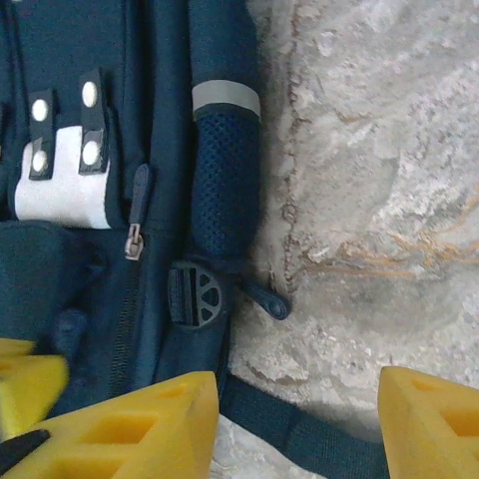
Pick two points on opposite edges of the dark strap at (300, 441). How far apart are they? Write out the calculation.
Physical size ≈ 2.5 cm
Opposite edges: (291, 461), (312, 415)
Apparent size = √((312 - 291)² + (461 - 415)²) = 51 px
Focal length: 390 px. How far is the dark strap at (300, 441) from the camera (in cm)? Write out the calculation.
Depth = focal length × physical size / apparent size = 390 × 2.5 / 51 = 19.1 cm
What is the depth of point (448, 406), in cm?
7.1
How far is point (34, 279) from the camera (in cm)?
21.2
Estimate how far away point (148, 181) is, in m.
0.189
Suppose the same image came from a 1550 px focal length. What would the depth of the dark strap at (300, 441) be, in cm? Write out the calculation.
Depth = focal length × physical size / apparent size = 1550 × 2.5 / 51 = 76.0 cm
